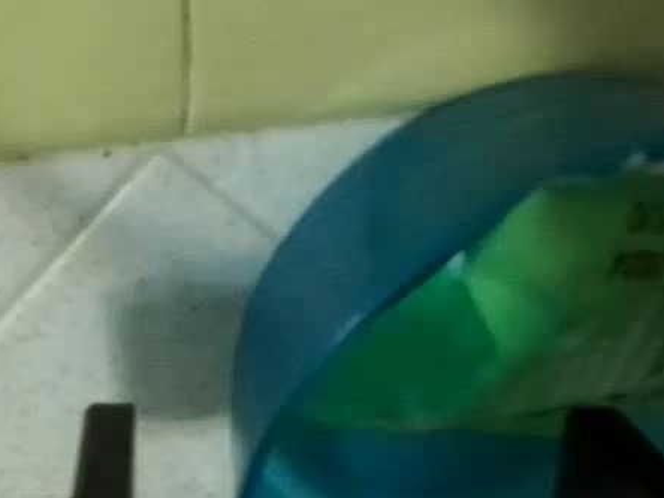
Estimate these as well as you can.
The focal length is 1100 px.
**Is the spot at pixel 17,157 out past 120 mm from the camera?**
yes

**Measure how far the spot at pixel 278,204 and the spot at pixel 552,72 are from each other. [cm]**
4.7 cm

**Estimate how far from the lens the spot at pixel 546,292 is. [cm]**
14.0 cm

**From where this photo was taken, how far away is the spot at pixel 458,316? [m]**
0.147 m

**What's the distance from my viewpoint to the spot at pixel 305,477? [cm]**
21.1 cm

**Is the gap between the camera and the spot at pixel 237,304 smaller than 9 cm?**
no

